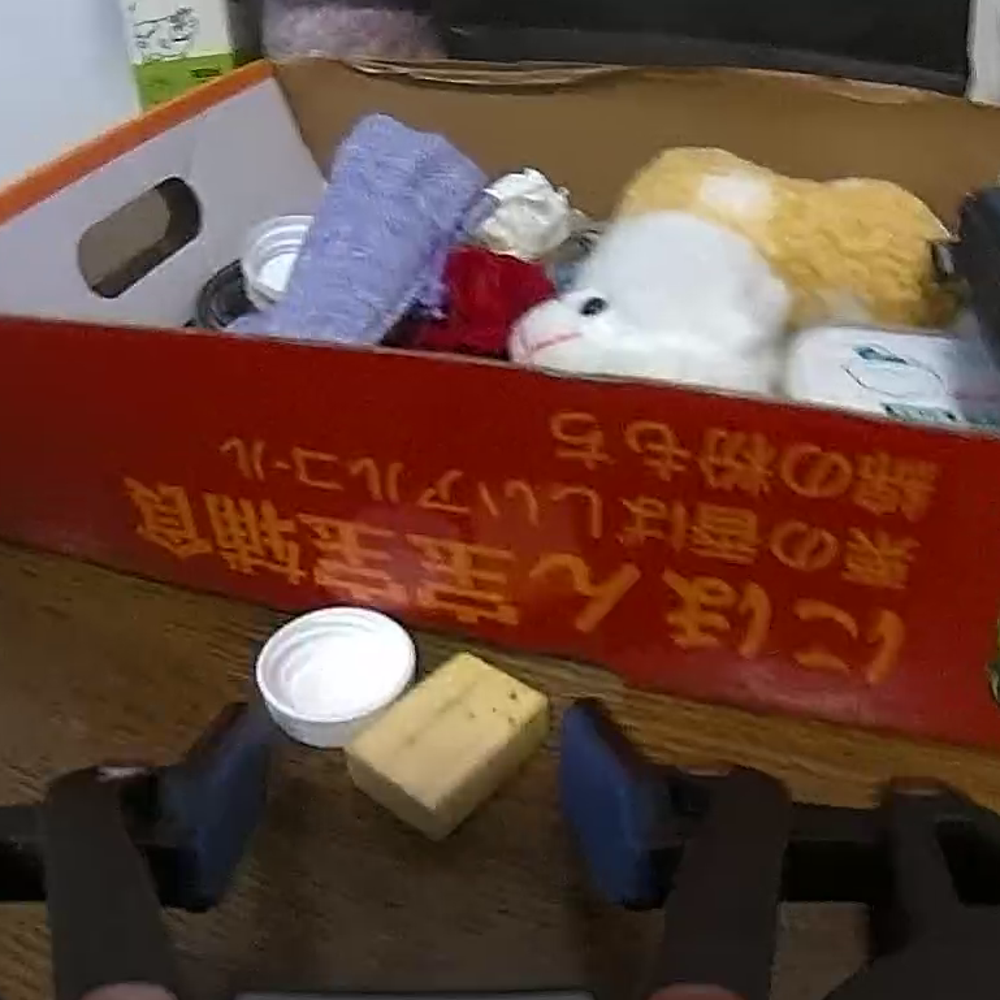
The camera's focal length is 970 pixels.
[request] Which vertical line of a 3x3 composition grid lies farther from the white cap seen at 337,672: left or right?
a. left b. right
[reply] b
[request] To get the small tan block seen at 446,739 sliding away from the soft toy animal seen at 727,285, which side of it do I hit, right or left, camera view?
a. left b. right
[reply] b
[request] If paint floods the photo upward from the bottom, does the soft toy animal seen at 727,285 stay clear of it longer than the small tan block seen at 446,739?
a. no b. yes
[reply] b
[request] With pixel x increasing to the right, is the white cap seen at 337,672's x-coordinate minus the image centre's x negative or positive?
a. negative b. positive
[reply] a
